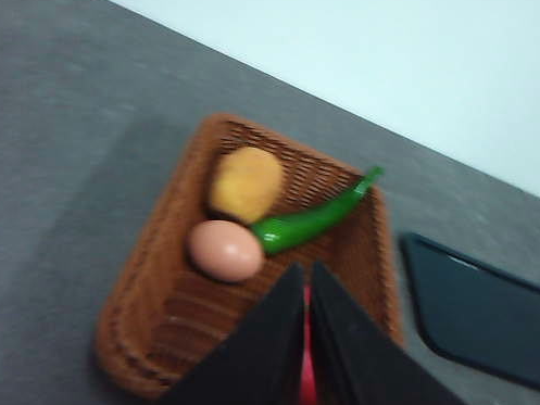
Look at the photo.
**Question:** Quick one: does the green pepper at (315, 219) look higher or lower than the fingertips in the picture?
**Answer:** In the picture, the green pepper at (315, 219) appears higher than the fingertips.

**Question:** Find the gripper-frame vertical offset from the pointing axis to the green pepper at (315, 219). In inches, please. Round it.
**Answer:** It's 6 inches down in the gripper's frame.

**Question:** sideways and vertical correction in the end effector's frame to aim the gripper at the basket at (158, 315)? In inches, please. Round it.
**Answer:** You'd move 4 inches to the left and 6 inches down.

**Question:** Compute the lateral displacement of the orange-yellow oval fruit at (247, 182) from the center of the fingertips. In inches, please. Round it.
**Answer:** 2 inches to the left, roughly.

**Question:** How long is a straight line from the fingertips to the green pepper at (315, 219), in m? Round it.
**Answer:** About 0.33 metres.

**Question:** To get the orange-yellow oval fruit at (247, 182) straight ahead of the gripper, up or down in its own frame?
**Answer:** It's down.

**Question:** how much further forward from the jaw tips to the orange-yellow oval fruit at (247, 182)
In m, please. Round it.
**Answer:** That'd be 0.27 metres.

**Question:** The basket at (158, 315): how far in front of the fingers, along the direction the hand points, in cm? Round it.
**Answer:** Looks like 17 centimetres.

